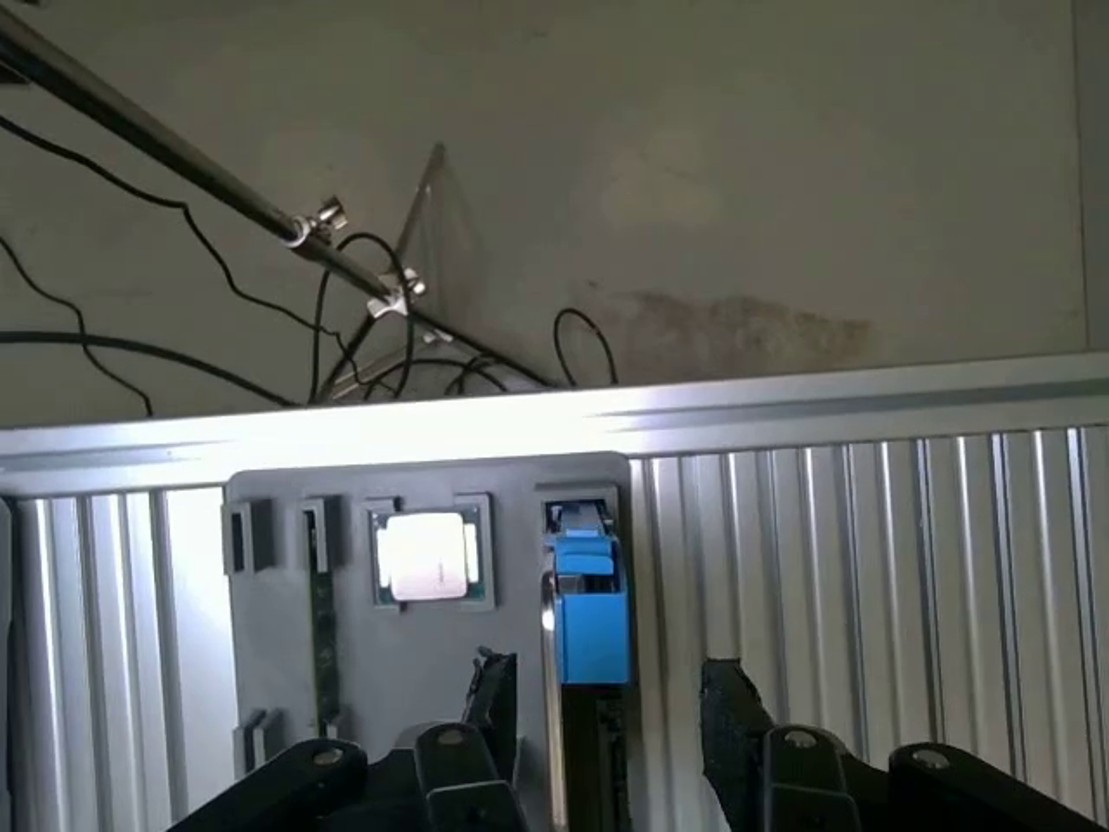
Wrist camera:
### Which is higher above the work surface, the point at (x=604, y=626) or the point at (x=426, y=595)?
The point at (x=604, y=626)

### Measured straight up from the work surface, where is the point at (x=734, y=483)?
0.0 cm

